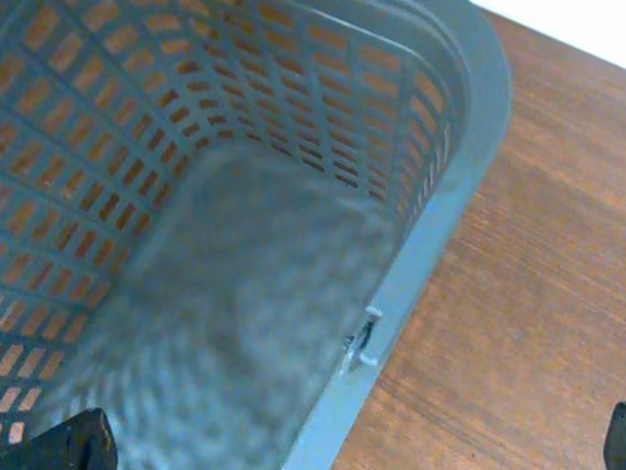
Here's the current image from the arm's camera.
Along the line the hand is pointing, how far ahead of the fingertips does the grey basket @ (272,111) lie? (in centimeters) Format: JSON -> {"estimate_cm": 36.0}
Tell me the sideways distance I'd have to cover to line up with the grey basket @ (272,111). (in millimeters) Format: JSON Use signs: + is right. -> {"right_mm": -78}
